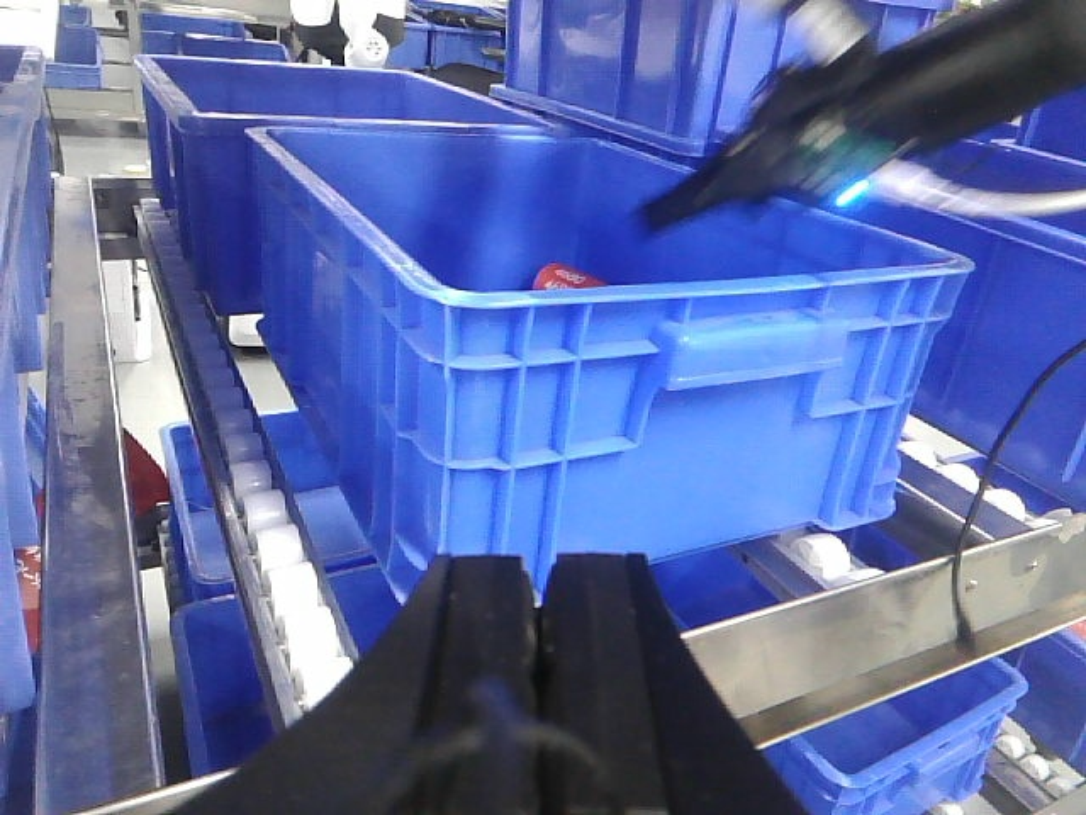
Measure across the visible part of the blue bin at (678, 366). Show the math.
True span ≈ 43.7 cm
Endpoints: (276, 358), (918, 371)
Span in the image = √((918 − 276)² + (371 − 358)²) = 642 px
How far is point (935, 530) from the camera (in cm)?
52.6
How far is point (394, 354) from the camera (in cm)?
39.7
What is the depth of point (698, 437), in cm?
42.6
